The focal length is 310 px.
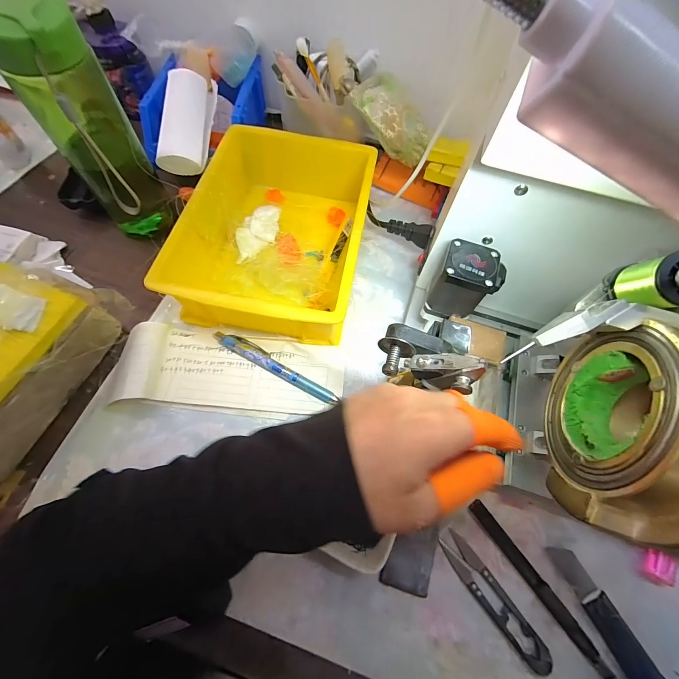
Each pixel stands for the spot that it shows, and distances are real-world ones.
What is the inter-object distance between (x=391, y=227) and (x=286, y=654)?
0.384 meters

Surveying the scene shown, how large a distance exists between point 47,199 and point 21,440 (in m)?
0.327

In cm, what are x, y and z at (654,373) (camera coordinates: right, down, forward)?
(14.5, 1.6, 14.4)

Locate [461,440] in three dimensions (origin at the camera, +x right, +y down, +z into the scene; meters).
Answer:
(0.055, 0.046, 0.141)

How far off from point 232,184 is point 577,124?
37.7cm

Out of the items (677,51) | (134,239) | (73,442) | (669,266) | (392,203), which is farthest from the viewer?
(392,203)

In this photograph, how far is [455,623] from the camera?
24.1 centimetres

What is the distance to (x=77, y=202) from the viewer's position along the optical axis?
0.376 m

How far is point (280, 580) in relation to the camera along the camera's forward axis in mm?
247

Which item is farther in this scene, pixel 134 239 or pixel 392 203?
pixel 392 203

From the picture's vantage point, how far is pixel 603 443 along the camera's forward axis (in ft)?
0.555

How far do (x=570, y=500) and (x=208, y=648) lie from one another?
0.261 meters

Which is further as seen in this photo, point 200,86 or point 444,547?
point 200,86

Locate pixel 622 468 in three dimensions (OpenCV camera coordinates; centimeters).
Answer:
(13.2, 6.0, 14.6)

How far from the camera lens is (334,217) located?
0.399 m

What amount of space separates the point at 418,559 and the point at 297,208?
397 mm

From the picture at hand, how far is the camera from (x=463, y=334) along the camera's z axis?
0.683 ft

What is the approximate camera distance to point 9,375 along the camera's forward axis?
22.2 cm

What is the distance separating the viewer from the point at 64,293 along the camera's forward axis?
25.2 centimetres

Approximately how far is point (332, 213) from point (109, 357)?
0.302 meters

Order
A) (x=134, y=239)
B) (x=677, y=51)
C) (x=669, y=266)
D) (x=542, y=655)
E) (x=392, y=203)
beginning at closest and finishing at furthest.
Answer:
(x=677, y=51) < (x=669, y=266) < (x=542, y=655) < (x=134, y=239) < (x=392, y=203)

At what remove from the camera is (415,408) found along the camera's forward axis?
0.145m

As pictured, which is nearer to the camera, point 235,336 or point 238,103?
point 235,336
